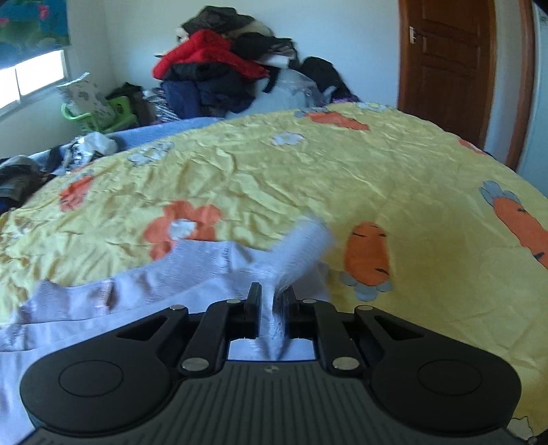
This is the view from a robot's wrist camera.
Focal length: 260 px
Checking the spot at pixel (235, 242) against the spot at pixel (316, 172), the one with less depth is the spot at pixel (235, 242).
Between the spot at pixel (322, 68) and the spot at pixel (350, 199), the greater distance from the camera belongs to the spot at pixel (322, 68).
In camera coordinates, the spot at pixel (358, 213) has a depth of 27.9 cm.
In this image, the depth of the spot at pixel (63, 227) is roughly 31.4 cm.
In this image, the depth of the spot at pixel (460, 151) is roughly 38.7 cm.
The straight-line distance between the spot at pixel (63, 227) and the spot at pixel (322, 68) is 180.1 cm.
